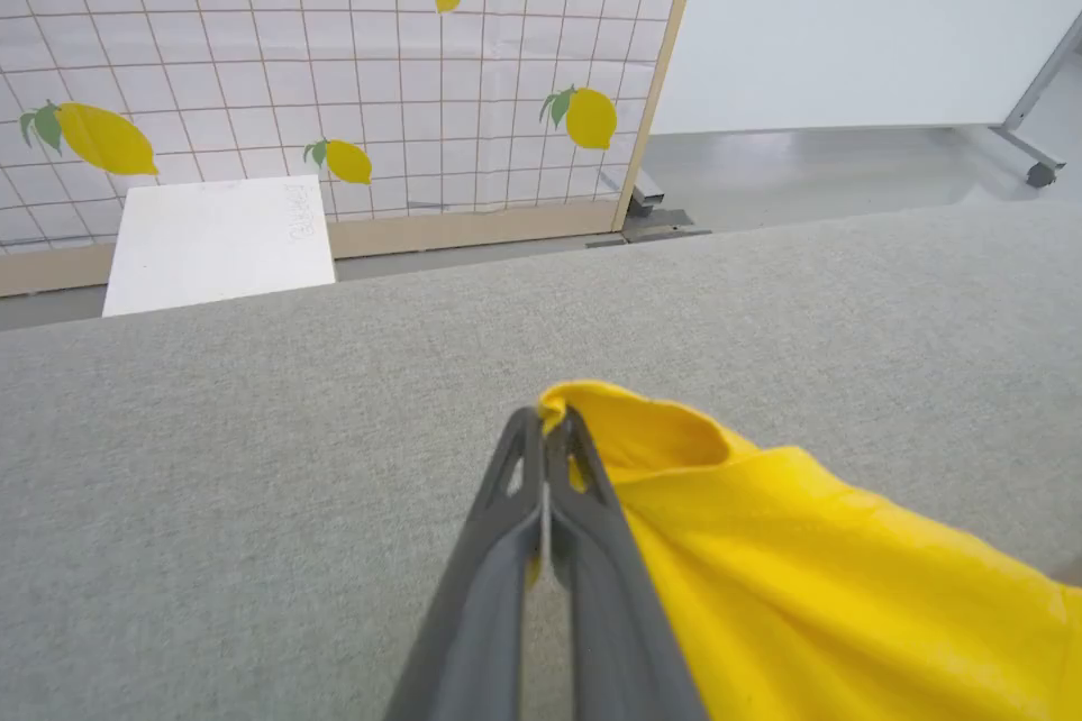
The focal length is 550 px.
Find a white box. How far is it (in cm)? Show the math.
Pixel: (220, 242)
Opposite edges: (114, 253), (326, 223)
Apparent size = sqrt((326 - 114)^2 + (253 - 223)^2) = 214 px
Actual size: about 22.5 cm
Distance from the camera = focal length * actual size / apparent size = 550 * 22.5 / 214 = 57.8 cm
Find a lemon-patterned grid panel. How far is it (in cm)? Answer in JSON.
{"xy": [260, 79], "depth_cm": 59.4}
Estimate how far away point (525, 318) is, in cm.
27.5
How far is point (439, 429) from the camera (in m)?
0.221
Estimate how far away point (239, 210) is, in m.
0.641
